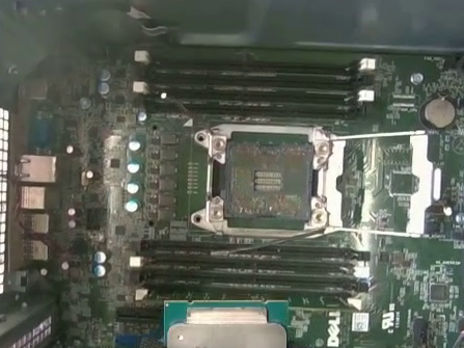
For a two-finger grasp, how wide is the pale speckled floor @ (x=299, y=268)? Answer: Not in frame
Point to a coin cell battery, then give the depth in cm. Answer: (x=436, y=110), 27.6 centimeters
